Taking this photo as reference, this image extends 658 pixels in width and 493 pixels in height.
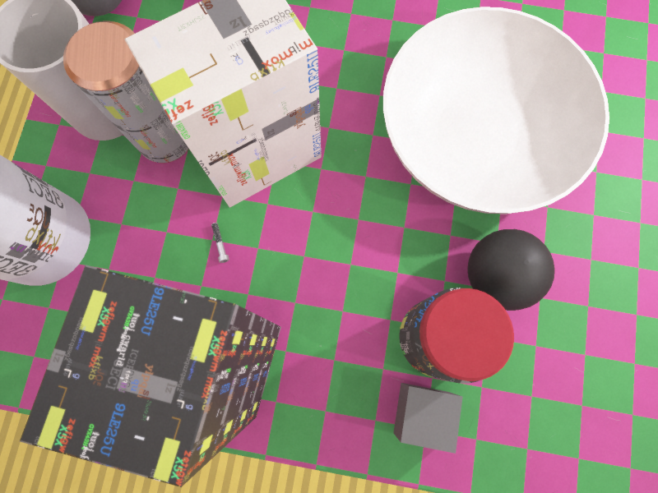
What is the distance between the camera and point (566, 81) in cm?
43.1

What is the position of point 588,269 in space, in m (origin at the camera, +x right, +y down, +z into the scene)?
(0.231, 0.020, 0.424)

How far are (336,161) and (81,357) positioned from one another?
29.6 cm

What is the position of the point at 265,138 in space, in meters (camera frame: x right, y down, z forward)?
(-0.047, -0.080, 0.352)

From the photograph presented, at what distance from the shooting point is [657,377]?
0.404 metres

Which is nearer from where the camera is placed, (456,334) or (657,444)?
(456,334)

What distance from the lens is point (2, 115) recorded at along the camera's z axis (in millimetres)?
1330

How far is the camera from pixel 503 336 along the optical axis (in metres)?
0.316

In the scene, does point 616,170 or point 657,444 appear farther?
point 616,170

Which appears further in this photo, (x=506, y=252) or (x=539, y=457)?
(x=539, y=457)

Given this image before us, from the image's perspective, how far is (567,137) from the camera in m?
0.428

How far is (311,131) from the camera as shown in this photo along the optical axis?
383 millimetres

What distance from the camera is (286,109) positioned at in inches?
13.02

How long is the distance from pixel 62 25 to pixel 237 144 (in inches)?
7.63

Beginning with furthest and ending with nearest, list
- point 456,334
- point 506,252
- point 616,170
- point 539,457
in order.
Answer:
point 616,170 → point 539,457 → point 506,252 → point 456,334

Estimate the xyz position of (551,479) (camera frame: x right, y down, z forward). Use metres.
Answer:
(0.181, 0.190, 0.387)

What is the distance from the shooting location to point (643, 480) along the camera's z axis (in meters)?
0.387

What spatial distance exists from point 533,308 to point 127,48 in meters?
0.379

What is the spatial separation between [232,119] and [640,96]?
0.400 meters

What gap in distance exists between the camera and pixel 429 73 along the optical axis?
1.467 feet

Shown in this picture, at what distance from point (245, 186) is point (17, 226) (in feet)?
0.557

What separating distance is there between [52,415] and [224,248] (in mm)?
240

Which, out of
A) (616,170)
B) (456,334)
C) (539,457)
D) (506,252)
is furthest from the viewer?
(616,170)
